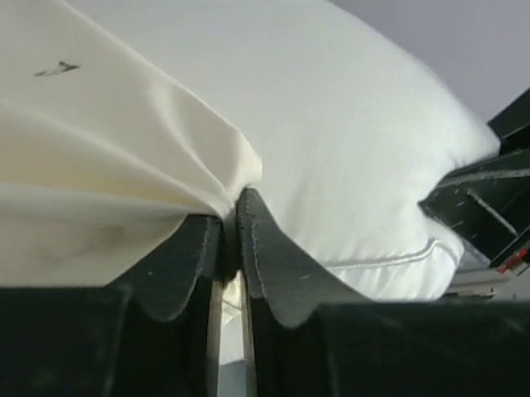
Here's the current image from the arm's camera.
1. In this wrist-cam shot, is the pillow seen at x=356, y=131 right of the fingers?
Yes
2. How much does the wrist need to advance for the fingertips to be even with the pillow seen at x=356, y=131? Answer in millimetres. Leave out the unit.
61
